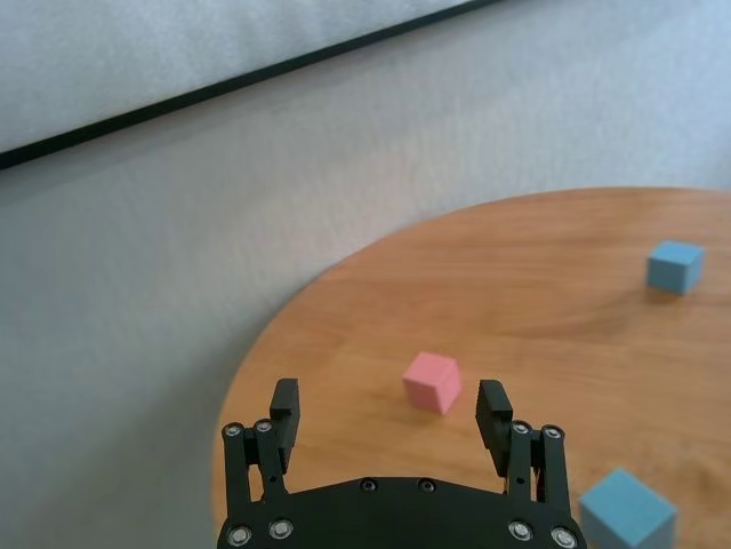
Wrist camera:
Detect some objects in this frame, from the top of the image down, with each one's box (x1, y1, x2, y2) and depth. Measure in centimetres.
1. blue cube: [646, 241, 705, 294]; 36.1 cm
2. pink cube: [402, 352, 461, 415]; 32.0 cm
3. blue cube: [580, 469, 676, 549]; 21.3 cm

